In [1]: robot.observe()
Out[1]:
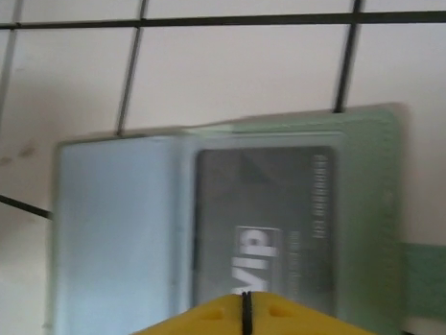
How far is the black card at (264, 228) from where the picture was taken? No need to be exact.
0.13 metres
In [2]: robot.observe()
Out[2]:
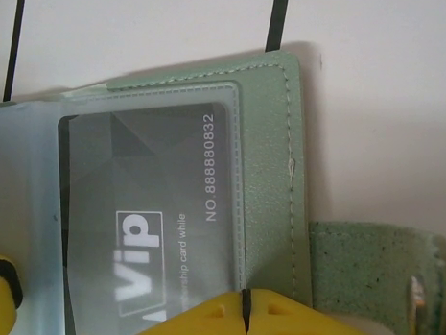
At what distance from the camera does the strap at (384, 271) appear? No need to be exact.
0.08 metres
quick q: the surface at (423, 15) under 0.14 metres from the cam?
yep
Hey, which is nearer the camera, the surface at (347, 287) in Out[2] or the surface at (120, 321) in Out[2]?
the surface at (347, 287) in Out[2]
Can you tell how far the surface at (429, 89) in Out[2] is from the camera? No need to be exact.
0.08 metres
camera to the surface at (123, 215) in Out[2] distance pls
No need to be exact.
0.11 metres
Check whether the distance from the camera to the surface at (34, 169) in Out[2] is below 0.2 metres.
yep
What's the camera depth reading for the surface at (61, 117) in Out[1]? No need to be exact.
0.20 metres
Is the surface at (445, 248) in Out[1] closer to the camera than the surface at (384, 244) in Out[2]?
nope
